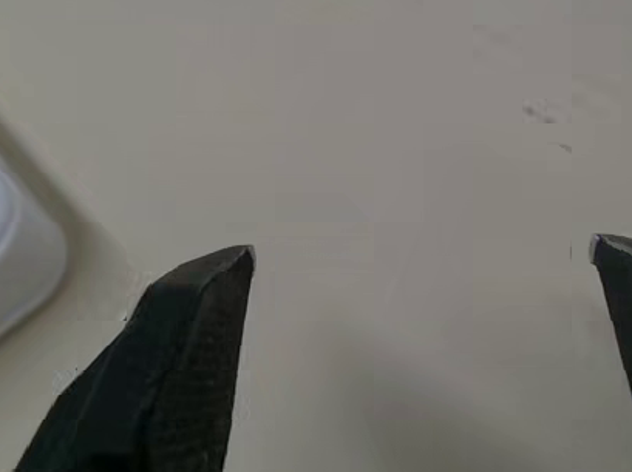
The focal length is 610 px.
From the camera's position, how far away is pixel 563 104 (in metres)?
0.189

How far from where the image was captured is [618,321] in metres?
0.092

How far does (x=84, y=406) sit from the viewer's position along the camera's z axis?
0.064 m

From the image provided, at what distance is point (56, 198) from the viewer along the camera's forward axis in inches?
7.58

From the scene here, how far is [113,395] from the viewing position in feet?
0.211

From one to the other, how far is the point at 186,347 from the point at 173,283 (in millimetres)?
13

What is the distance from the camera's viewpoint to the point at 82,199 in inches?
7.50

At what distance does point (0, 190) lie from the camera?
18.5 cm

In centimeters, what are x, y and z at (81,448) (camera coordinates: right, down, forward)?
(-2.2, 2.0, 6.1)

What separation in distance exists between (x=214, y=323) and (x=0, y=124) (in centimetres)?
16.6

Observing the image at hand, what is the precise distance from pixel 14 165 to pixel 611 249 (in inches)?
7.08

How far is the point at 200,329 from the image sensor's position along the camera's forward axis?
0.076 m

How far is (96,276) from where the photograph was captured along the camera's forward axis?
0.579 ft

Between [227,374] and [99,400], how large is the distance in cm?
2.6

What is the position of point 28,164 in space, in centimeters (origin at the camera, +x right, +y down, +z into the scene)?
(-9.1, -2.3, 20.0)

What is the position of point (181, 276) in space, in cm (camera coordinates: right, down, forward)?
(-1.8, 0.5, 8.4)
